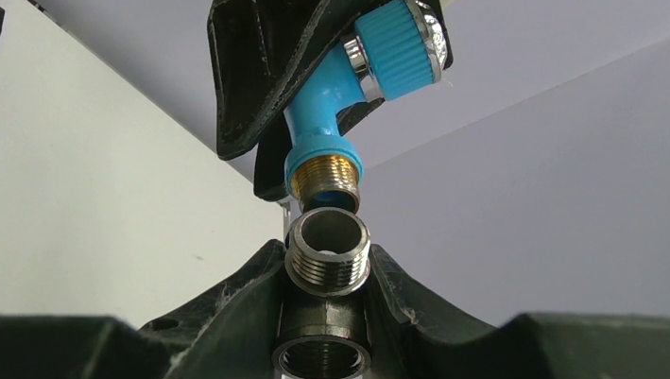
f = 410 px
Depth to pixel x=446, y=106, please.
Pixel x=446, y=106 sits about 93 centimetres away.
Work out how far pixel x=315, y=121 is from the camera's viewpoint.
The camera is 15 centimetres from pixel x=315, y=121.
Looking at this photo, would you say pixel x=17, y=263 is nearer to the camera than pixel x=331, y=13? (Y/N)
N
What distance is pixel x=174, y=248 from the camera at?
It's 69 centimetres away.
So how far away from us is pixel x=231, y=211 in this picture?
About 88 centimetres from the camera.
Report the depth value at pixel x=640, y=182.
Around 72 centimetres.
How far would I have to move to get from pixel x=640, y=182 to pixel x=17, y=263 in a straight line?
It's about 95 centimetres.
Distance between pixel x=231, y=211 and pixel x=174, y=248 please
20 centimetres or so.
